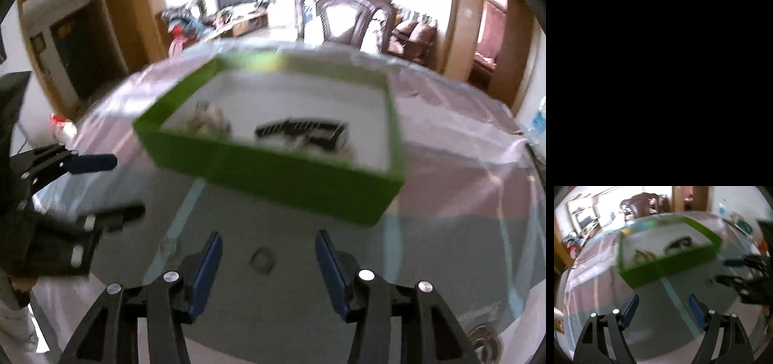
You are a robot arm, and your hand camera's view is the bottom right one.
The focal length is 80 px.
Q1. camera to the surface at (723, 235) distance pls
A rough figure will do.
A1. About 13 in

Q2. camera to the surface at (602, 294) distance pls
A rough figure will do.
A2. About 7 in

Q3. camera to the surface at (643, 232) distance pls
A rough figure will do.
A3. About 11 in

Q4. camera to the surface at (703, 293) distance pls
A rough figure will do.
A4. About 7 in

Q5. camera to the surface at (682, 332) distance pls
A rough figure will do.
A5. About 5 in

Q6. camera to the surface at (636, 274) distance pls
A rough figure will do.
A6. About 6 in

